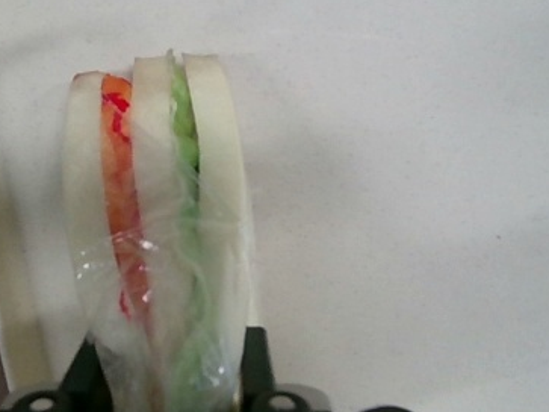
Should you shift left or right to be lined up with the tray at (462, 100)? right
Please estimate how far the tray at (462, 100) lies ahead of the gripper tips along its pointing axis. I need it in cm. 4.4 cm
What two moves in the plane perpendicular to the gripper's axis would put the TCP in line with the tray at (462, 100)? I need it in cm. right 9.2 cm / up 6.9 cm
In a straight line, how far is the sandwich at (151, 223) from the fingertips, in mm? 47 mm
